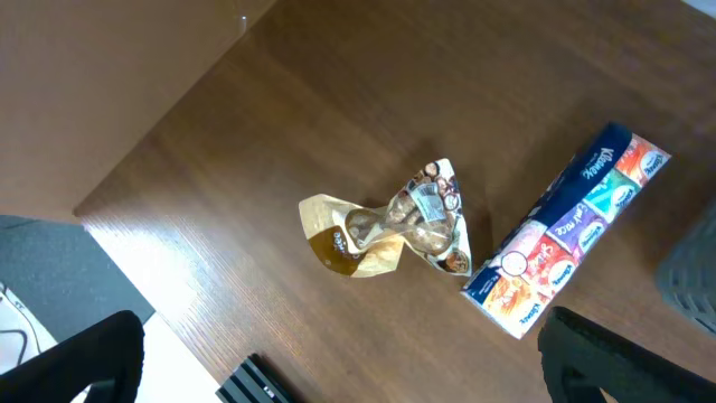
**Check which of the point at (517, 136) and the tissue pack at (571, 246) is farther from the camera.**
point at (517, 136)

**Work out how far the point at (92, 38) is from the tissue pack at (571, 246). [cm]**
59.0

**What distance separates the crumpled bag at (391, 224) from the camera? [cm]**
44.6

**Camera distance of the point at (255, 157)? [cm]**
53.5

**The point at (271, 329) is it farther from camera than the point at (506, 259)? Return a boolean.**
True

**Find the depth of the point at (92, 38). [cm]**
41.3

